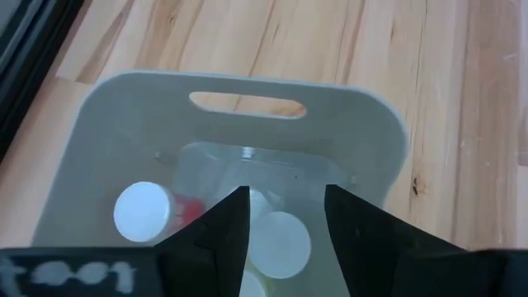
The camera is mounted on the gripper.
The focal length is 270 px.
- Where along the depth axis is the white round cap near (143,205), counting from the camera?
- That's 0.121 metres.
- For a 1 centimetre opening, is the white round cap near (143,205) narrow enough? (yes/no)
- no
